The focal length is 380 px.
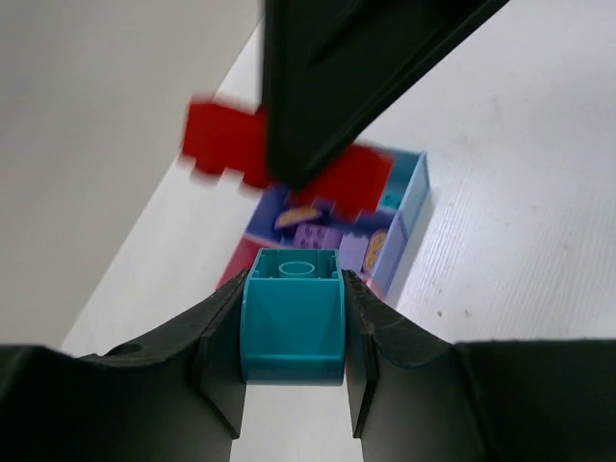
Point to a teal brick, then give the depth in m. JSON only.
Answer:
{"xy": [294, 318], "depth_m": 0.119}

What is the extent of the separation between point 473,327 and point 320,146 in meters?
0.343

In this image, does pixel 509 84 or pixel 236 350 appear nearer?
pixel 236 350

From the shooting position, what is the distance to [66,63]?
46.9 centimetres

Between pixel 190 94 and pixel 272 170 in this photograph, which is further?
pixel 190 94

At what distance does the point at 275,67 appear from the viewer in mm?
99

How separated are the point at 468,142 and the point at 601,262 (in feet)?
0.639

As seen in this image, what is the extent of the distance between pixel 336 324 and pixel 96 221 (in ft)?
1.834

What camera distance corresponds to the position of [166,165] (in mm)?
642

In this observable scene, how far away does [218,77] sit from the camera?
2.222ft

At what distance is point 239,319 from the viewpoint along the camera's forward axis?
0.117m

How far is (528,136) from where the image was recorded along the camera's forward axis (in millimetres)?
442

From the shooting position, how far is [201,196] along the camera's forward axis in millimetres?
587

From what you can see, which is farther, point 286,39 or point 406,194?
point 406,194

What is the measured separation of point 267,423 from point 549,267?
1.123 ft

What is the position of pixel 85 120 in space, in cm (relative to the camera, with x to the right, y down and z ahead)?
(-30.8, -15.7, 50.8)

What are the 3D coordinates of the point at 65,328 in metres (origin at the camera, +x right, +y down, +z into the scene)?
(-0.378, 0.142, 0.575)

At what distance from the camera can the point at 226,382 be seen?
3.97 inches
